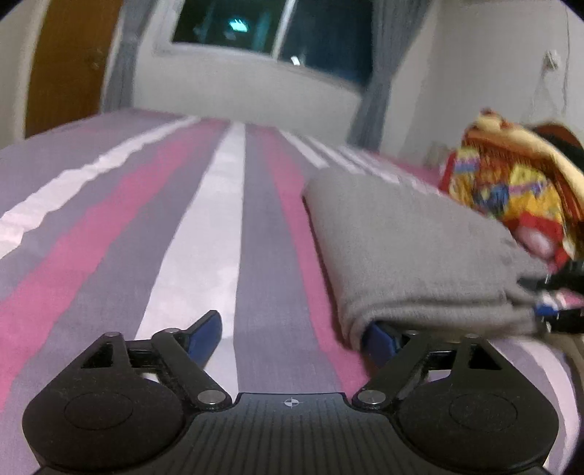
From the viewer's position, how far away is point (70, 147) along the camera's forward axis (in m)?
0.355

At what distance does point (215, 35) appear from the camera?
1.474m

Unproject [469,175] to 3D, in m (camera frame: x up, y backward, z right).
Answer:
(0.292, -0.857, 0.680)

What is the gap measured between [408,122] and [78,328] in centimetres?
257.2

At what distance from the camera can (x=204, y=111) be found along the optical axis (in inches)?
68.02

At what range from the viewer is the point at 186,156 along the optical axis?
1.394 feet

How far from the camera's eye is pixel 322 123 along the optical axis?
1.977 meters

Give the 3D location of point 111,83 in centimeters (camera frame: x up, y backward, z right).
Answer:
(116.0, -129.1, -124.8)

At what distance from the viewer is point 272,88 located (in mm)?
1763

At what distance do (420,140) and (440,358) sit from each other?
2348mm

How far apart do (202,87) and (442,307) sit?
6.778 feet

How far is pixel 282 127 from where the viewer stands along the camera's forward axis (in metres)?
1.930

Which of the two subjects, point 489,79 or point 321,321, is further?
point 489,79

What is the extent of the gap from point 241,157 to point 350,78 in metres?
1.905

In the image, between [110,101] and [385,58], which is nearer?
[110,101]

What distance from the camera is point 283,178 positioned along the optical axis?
1.401ft

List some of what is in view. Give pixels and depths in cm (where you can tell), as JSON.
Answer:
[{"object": "bed sheet", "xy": [204, 227], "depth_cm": 23.5}, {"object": "grey pants", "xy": [405, 252]}]

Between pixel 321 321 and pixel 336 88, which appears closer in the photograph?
pixel 321 321
